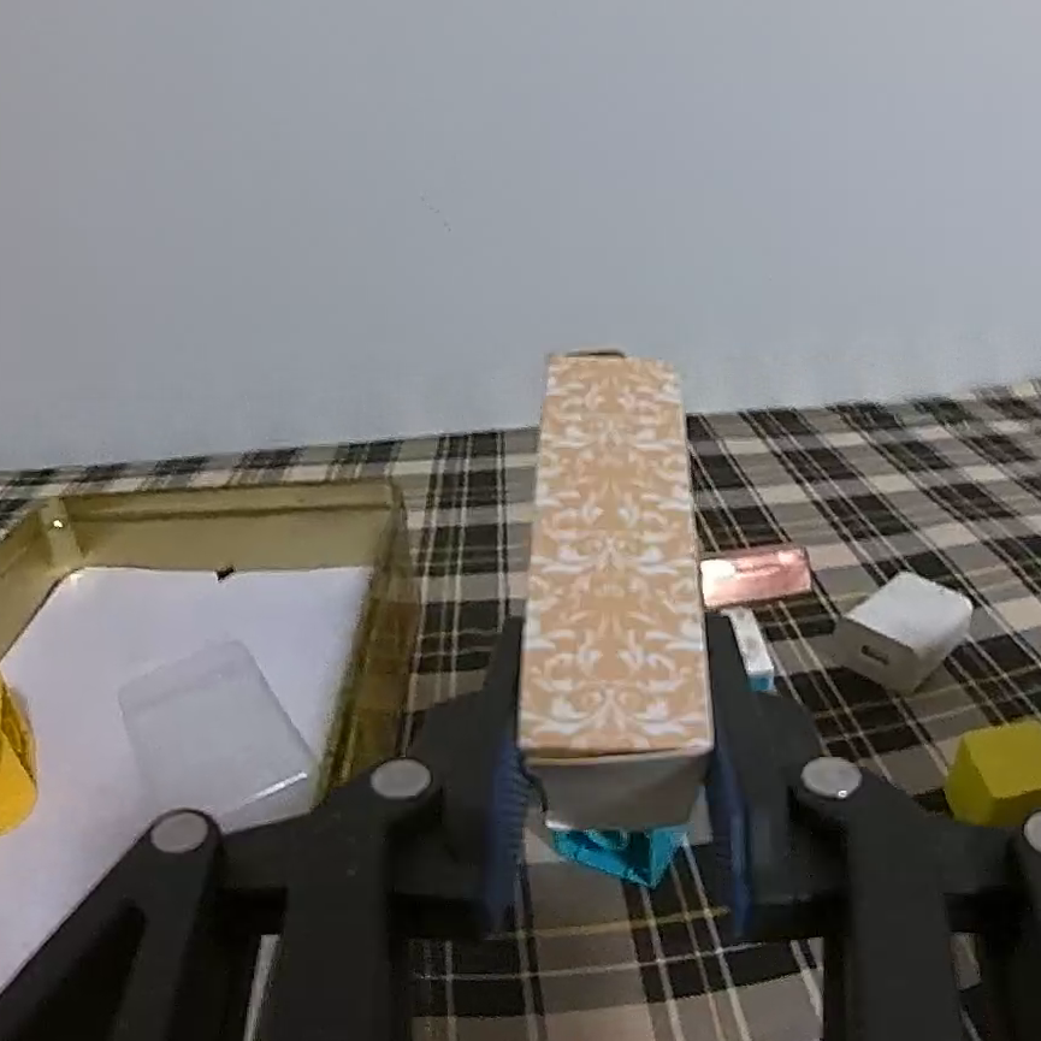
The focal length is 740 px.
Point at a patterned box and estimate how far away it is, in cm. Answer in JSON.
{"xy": [616, 583], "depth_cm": 10.2}
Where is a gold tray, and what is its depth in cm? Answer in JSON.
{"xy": [241, 510], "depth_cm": 29.8}
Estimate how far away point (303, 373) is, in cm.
45.3
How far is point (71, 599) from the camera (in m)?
0.270
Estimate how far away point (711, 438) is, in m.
0.466
